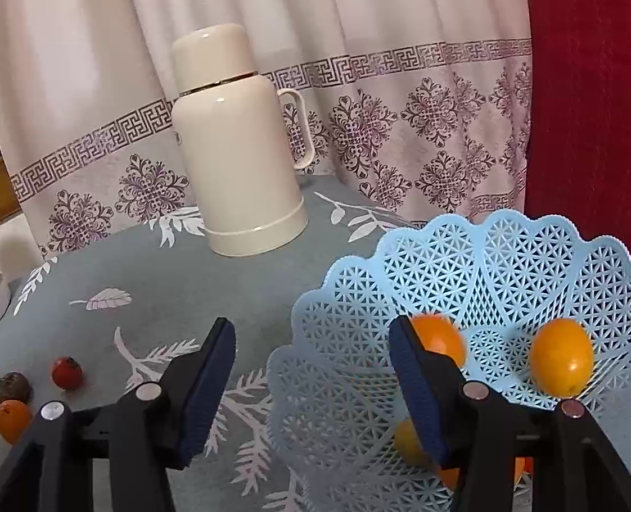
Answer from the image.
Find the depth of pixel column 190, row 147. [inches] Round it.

13 in

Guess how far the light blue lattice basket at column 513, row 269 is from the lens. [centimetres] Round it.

21 cm

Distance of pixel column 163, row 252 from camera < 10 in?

no

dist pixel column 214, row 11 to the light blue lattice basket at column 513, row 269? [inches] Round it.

23 in

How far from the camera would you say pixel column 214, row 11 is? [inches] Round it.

18 in

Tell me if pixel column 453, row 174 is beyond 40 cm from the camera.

yes

